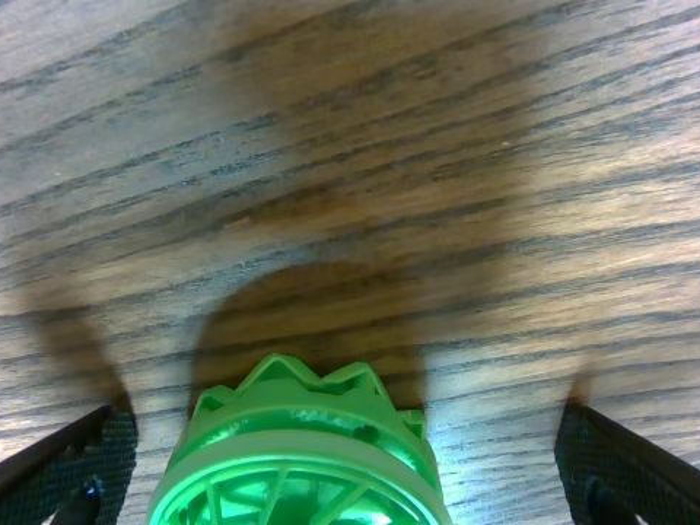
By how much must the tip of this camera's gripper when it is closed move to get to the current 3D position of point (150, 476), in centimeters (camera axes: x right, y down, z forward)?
(-4.1, 1.2, 0.7)

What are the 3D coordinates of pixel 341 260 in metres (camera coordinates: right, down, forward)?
(-0.001, 0.000, 0.081)

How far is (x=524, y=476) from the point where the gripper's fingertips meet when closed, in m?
0.04

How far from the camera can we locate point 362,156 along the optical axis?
7.4 centimetres

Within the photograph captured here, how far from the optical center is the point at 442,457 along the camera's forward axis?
0.329ft

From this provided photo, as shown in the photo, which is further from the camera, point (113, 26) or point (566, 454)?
point (566, 454)

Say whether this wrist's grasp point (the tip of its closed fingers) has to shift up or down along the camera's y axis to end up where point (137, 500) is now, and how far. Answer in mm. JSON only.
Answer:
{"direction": "down", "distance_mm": 19}

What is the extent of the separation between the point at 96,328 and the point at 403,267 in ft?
0.19

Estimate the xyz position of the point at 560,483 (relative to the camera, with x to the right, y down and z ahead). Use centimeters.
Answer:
(4.6, 4.8, 10.4)

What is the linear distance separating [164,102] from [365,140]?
31mm

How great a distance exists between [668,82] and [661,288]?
0.04m

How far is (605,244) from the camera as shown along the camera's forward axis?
80mm

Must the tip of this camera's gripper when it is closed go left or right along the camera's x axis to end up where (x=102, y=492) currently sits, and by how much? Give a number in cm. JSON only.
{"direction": "left", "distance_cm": 4.2}

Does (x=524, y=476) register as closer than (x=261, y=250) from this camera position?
No

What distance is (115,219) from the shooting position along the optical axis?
3.03 inches

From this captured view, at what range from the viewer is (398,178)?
0.246 feet

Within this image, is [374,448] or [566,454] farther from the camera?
[566,454]

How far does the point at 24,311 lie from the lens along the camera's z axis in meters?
0.08

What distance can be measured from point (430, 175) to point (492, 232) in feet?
0.05

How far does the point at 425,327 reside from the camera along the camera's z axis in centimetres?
8.7

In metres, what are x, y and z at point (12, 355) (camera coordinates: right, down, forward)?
(-0.064, 0.018, 0.088)

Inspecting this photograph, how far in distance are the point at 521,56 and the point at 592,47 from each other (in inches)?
0.40

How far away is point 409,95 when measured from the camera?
0.229 feet

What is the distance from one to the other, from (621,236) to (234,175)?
0.07 m

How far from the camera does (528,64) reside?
68mm
